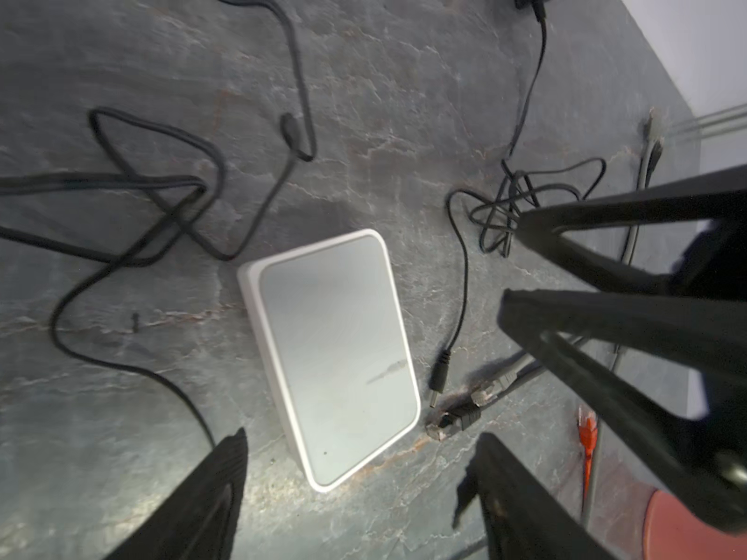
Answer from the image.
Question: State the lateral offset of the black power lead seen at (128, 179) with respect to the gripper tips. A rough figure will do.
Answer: 9 cm to the left

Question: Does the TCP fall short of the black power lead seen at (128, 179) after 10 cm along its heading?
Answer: no

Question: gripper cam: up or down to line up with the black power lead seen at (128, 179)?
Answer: up

